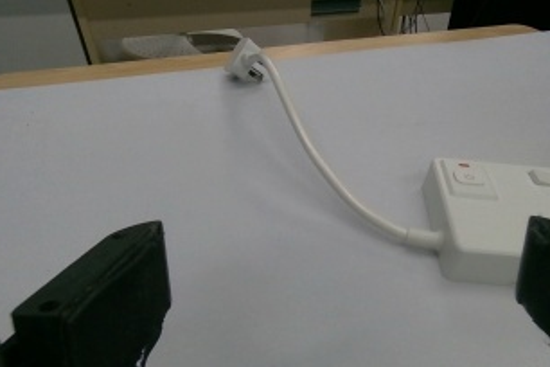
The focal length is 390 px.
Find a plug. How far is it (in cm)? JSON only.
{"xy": [245, 56], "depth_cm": 35.9}
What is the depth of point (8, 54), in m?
1.108
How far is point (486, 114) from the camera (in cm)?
36.2
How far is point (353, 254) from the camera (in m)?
0.222
